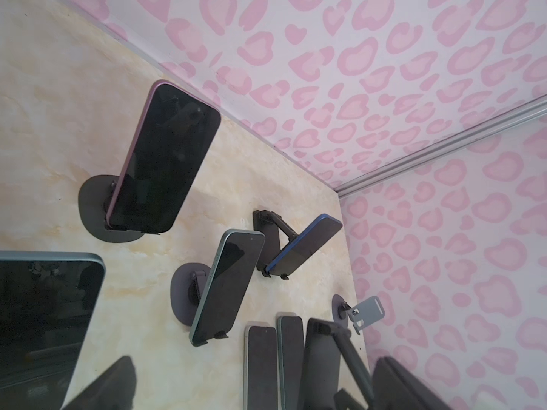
Input: Would panning the wrist camera slightly left bring the pink-edged phone @ [164, 161] nearer the image centre?
Output: Yes
Input: If you're looking at the green-edged phone @ [222, 286] in the image and want to look at the blue phone @ [305, 244] next, which way do you shift your gaze, left or right?
Output: Right
Input: Coming at the blue phone @ [305, 244] from the side opposite the pink-edged phone @ [164, 161]: is that the left or right in the camera image?
Output: Right
